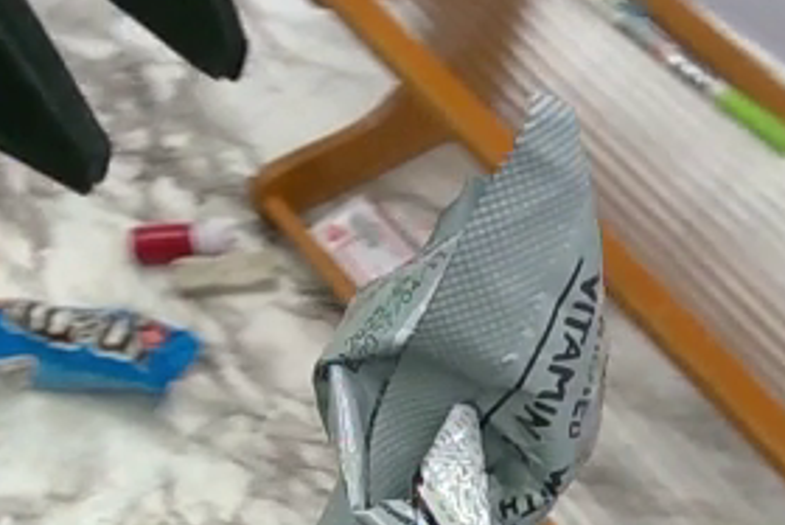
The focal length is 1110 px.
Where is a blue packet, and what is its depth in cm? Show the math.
Position in the image: (71, 343)
Edges: (62, 389), (73, 308)
Apparent size = √((73 − 62)² + (389 − 308)²) = 82 px
Actual size ≈ 4.1 cm
Distance from the camera = focal length × actual size ÷ apparent size = 1110 × 4.1 ÷ 82 = 55.5 cm
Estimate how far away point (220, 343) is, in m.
0.593
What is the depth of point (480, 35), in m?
0.534
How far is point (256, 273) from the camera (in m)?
0.608
